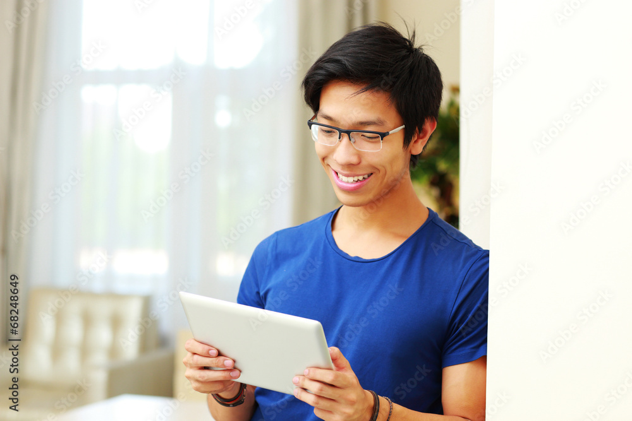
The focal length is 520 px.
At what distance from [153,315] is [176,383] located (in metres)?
0.54

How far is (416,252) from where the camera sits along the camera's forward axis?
1.04 meters

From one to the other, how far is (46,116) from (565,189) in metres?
3.35

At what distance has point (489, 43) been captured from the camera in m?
1.37

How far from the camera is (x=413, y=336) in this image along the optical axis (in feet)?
3.19

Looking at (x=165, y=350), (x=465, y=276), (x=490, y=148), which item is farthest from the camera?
(x=165, y=350)

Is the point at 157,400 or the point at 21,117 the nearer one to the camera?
the point at 157,400

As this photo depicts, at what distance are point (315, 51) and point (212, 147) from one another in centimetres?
84

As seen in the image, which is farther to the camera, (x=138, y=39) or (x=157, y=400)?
(x=138, y=39)

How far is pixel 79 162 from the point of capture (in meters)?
3.27

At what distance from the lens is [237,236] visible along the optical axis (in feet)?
10.3

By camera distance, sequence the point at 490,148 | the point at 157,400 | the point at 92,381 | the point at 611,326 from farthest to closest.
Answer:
the point at 92,381 → the point at 157,400 → the point at 490,148 → the point at 611,326

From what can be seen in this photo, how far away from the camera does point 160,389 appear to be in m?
2.87

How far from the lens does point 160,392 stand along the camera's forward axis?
2.87m

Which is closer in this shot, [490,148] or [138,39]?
[490,148]

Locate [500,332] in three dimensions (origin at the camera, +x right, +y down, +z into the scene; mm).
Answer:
(239, 158, 676)

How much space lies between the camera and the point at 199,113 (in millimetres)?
3152

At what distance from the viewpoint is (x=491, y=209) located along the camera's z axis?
678 mm

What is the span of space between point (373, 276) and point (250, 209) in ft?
7.12

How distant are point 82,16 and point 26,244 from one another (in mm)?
1479

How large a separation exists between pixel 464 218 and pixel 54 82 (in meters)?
2.85

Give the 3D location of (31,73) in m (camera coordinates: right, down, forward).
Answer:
(-1.77, -0.86, 3.26)

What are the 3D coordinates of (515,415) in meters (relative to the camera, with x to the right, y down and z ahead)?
(0.25, 0.26, 0.66)
